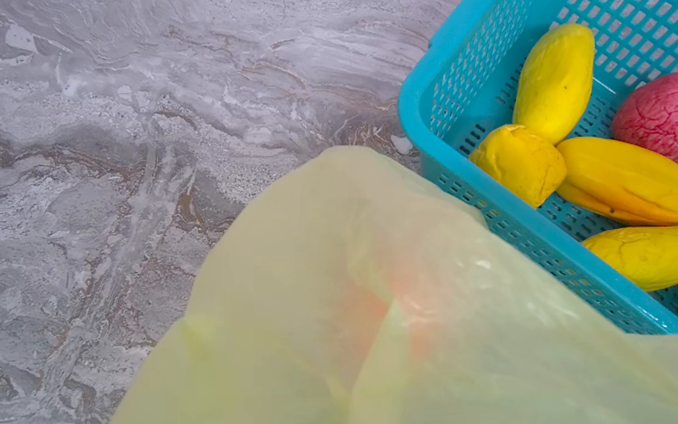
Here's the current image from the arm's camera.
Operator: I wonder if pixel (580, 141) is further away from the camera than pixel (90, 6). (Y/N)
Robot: N
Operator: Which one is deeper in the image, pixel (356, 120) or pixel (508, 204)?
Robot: pixel (356, 120)
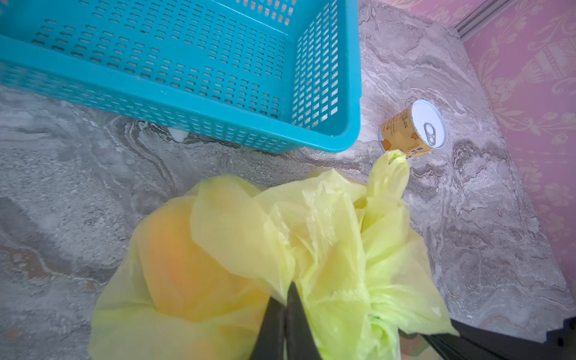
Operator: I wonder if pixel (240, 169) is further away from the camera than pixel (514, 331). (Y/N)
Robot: N
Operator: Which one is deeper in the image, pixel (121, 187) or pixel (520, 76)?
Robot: pixel (520, 76)
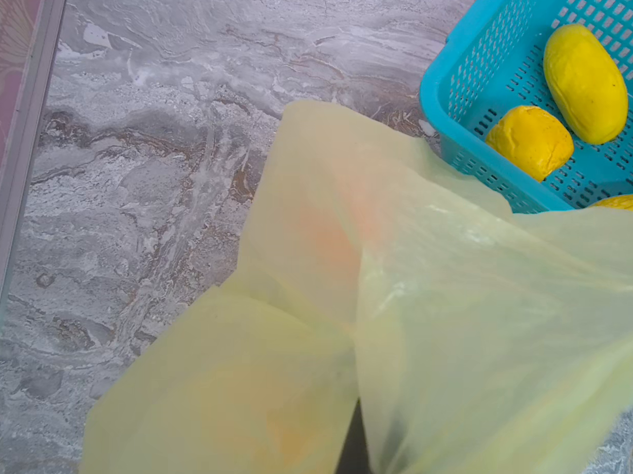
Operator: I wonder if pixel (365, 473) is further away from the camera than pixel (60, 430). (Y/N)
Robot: N
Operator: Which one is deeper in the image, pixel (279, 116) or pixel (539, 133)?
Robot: pixel (279, 116)
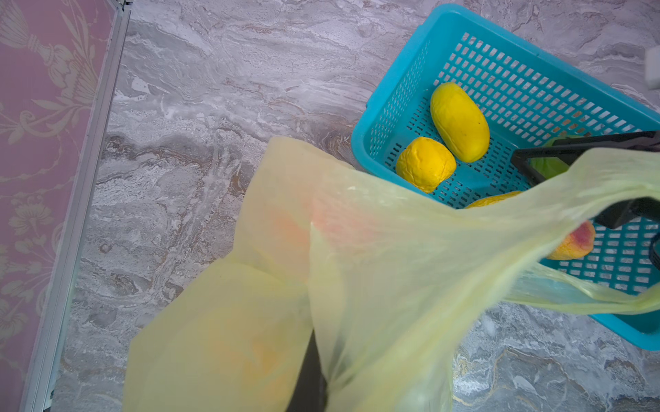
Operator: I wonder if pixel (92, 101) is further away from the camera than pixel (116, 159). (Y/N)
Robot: Y
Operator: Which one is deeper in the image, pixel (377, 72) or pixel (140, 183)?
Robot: pixel (377, 72)
